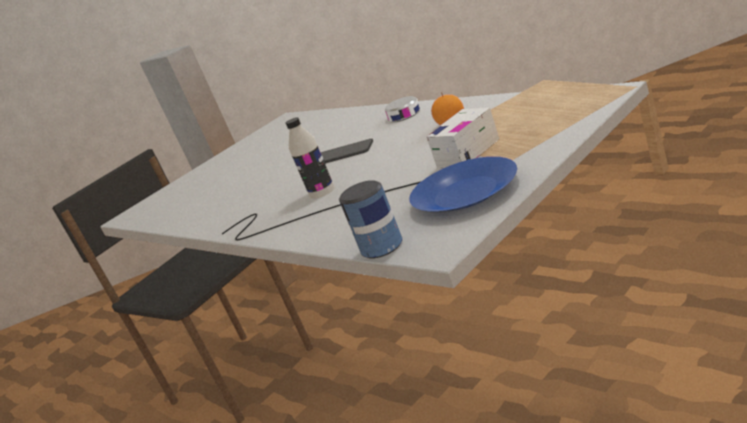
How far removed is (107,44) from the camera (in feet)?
11.76

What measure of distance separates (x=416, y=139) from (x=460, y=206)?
47.4cm

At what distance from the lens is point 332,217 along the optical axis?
142.2cm

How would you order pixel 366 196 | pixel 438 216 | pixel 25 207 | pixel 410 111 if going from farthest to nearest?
pixel 25 207 > pixel 410 111 > pixel 438 216 > pixel 366 196

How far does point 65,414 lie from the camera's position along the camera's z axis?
9.639 feet

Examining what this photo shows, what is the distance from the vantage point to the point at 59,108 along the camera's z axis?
3.66 m

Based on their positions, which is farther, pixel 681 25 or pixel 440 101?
pixel 681 25

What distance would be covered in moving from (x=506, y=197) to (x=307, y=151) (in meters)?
0.46

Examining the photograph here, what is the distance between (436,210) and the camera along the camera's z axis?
1.23 m

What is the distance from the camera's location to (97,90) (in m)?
3.65

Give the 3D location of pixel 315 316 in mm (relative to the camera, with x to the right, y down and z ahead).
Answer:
(-229, 417, 2928)

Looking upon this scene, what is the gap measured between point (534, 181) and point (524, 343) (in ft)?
3.86

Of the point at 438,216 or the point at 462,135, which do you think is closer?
the point at 438,216

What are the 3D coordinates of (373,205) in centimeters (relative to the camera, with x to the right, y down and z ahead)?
(0.1, -0.9, 116.1)

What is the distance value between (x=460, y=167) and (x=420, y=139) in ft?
0.95

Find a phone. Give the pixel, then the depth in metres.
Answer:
[347,151], 1.729 metres

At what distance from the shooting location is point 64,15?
3512 millimetres

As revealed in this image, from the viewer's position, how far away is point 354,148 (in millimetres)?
1728
